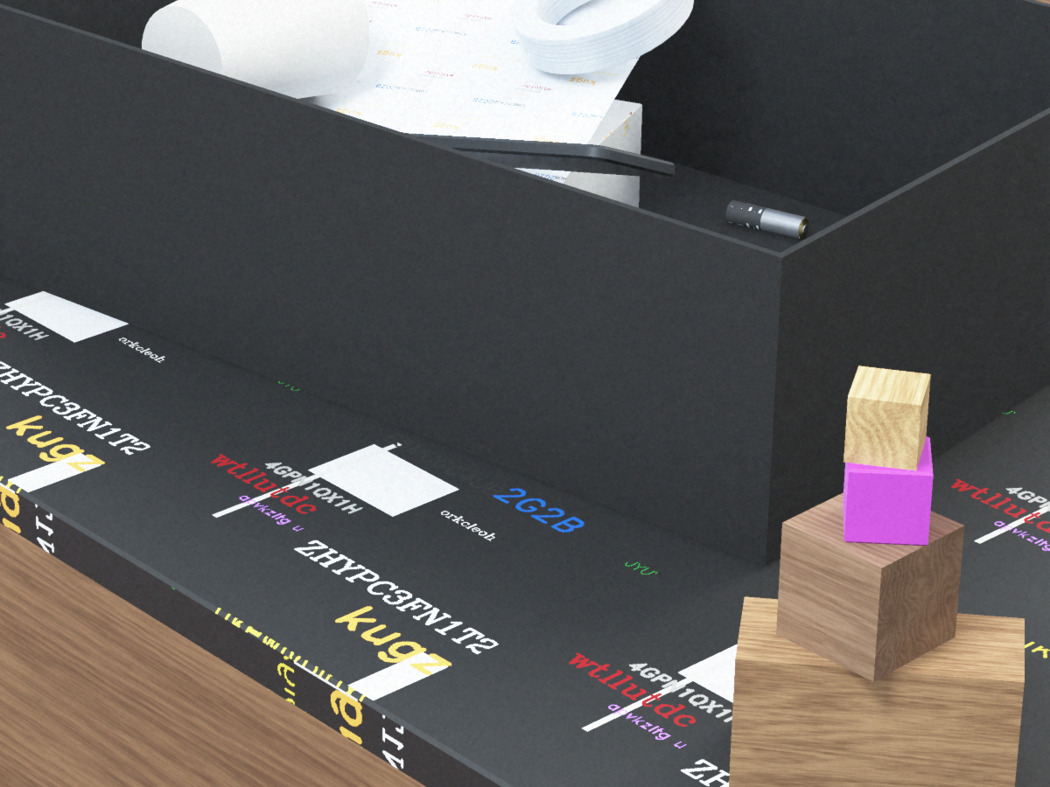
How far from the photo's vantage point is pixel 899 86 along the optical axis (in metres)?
2.093

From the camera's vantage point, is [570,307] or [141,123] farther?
[141,123]

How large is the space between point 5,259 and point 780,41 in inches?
19.33

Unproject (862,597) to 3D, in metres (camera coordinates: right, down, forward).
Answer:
(0.147, 0.089, 1.515)

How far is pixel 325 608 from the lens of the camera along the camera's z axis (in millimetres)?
1711

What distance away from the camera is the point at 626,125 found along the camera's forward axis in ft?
6.865

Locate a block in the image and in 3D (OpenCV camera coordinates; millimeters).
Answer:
(881, 720), at (158, 146, 1546)

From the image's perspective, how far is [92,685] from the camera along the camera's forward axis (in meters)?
3.231

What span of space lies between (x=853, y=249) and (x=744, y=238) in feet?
1.272

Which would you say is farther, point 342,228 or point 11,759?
point 11,759

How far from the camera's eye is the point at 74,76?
195.7 cm

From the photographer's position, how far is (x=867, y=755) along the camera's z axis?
1555 millimetres

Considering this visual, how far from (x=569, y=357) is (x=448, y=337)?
0.082m

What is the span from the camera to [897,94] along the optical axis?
2.096 meters

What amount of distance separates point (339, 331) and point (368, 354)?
22 mm

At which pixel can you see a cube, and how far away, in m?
(886,418), 1.496 m

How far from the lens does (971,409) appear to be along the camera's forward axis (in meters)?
1.885

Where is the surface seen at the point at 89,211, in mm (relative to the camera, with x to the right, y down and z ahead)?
(-249, -104, 1988)

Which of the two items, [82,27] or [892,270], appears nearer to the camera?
[892,270]
